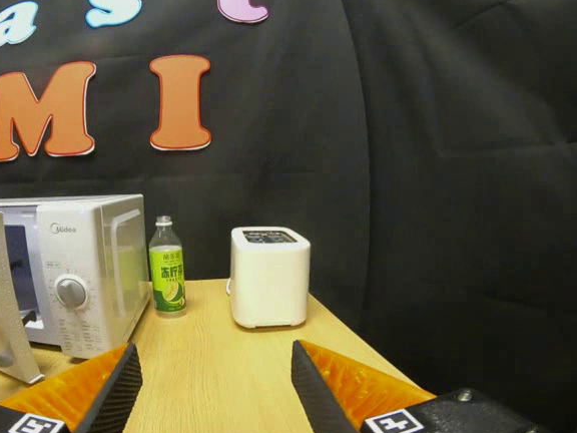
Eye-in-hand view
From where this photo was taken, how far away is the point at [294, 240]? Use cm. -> 53.3 centimeters
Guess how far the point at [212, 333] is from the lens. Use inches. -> 19.8 inches
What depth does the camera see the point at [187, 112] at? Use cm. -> 76.0 centimeters
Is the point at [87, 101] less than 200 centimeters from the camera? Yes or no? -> Yes
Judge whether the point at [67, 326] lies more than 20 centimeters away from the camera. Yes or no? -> Yes
